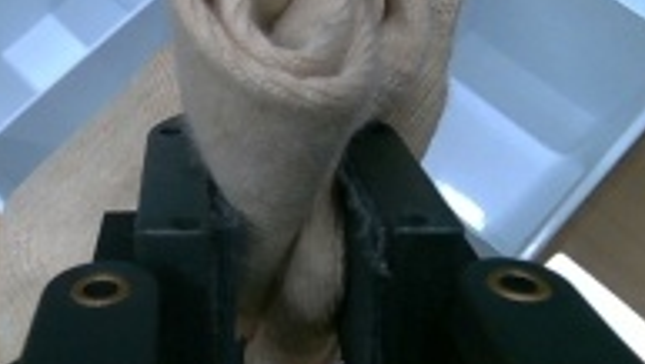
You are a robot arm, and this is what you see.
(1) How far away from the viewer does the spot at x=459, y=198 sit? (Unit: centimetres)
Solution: Roughly 24.9 centimetres
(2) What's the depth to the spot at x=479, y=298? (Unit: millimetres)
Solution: Roughly 70 millimetres
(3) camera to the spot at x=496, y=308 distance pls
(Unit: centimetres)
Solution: Roughly 6.9 centimetres
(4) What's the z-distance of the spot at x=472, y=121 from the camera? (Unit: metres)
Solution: Roughly 0.258 metres
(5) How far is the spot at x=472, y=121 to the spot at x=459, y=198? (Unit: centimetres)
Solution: Roughly 2.8 centimetres
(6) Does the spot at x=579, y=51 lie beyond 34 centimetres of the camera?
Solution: No
